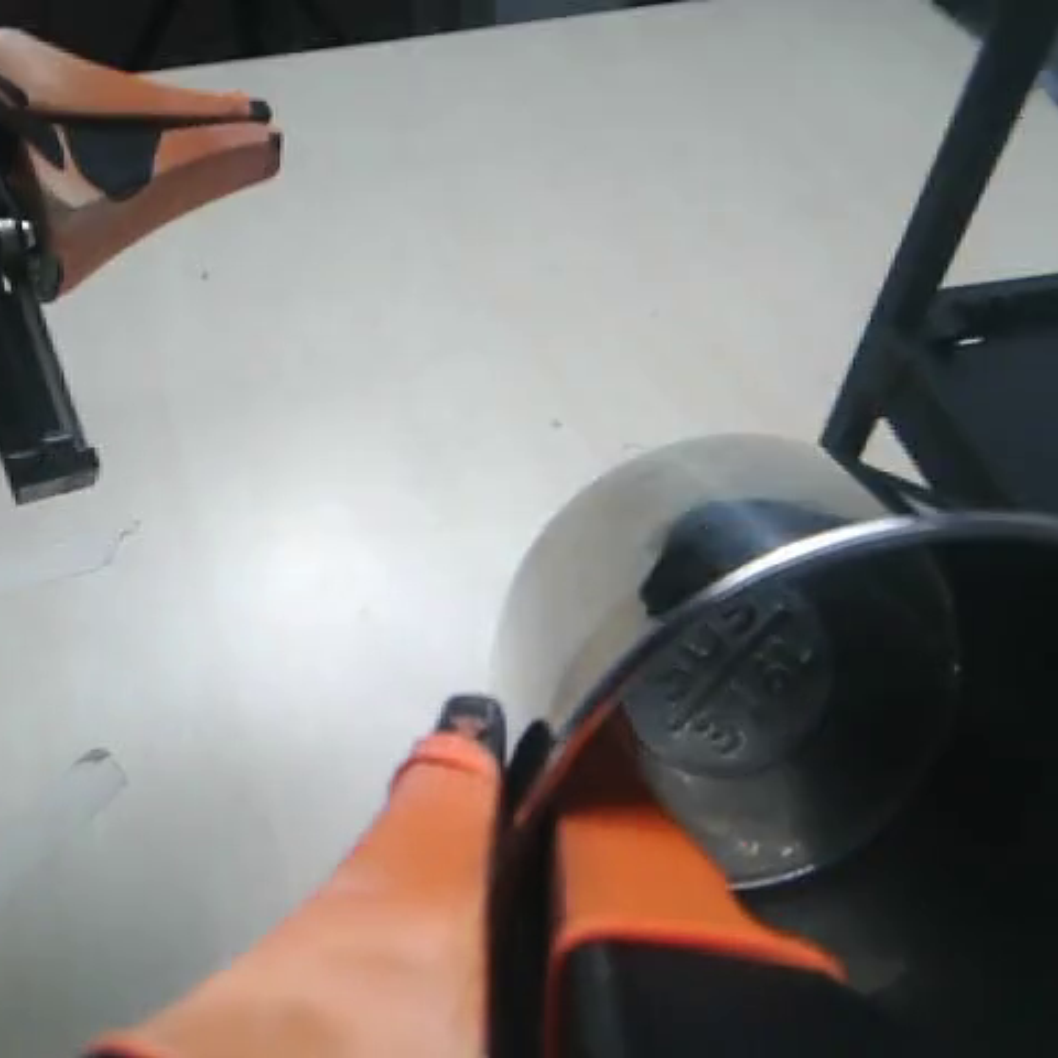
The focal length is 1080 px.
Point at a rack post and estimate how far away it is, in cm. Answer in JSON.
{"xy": [951, 243], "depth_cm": 27.0}
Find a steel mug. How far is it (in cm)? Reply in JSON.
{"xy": [799, 662], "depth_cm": 15.2}
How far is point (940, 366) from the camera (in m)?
0.265
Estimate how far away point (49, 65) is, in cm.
26.9
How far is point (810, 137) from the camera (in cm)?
68.1
